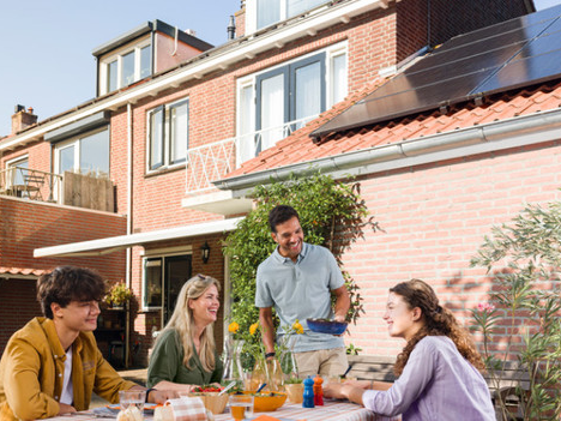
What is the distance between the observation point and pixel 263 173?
294 inches

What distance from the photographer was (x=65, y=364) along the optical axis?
3053 millimetres

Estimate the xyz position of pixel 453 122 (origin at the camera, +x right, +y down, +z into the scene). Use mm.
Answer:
(1720, -872, 6340)

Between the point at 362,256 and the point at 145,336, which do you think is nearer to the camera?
the point at 362,256

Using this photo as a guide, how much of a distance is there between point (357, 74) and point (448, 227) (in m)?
4.77

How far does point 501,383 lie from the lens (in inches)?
206

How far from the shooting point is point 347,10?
10.3 m

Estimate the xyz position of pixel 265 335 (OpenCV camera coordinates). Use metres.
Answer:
(-0.10, 0.82, 4.12)

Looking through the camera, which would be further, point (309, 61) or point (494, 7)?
point (494, 7)

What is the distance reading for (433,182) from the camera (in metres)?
6.42

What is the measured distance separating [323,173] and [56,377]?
184 inches

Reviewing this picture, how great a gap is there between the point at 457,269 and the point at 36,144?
13.9 meters

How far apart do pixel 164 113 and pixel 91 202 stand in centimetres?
274

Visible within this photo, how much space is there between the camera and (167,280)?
13.2 metres

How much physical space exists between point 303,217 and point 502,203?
2.07 m

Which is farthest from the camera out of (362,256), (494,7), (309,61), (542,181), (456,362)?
(494,7)

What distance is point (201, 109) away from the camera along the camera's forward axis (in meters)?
12.7

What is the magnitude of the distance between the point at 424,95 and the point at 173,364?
196 inches

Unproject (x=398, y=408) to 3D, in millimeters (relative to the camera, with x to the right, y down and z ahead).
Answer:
(521, 875, 2802)

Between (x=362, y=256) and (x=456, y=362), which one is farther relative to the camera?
(x=362, y=256)

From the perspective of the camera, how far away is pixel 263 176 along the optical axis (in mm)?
7497

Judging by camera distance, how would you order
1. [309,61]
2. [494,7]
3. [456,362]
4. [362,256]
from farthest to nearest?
[494,7]
[309,61]
[362,256]
[456,362]

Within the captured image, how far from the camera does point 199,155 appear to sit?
39.3ft
